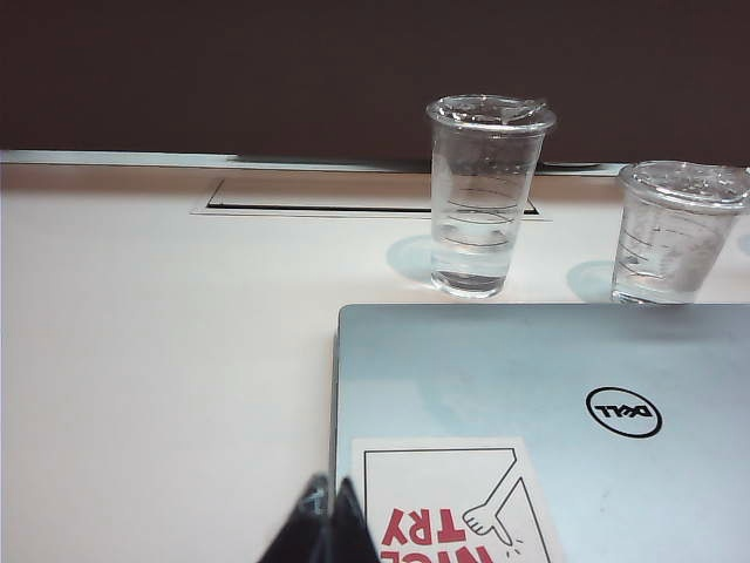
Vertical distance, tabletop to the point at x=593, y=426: 1.8 cm.
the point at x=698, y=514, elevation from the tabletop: 1.7 cm.
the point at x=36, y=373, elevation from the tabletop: 0.0 cm.
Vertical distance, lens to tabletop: 22.6 cm.
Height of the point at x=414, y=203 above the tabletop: 0.0 cm.
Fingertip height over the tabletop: 14.6 cm.
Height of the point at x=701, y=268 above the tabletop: 4.9 cm.
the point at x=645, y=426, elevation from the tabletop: 1.8 cm.
